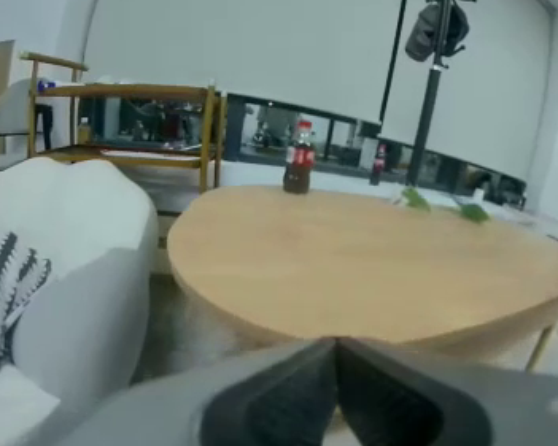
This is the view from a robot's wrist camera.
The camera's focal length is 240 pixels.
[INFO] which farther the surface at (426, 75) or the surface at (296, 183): the surface at (426, 75)
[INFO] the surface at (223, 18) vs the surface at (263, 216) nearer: the surface at (263, 216)
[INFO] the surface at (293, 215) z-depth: 14.9in
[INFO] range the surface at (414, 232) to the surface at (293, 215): 8.2in
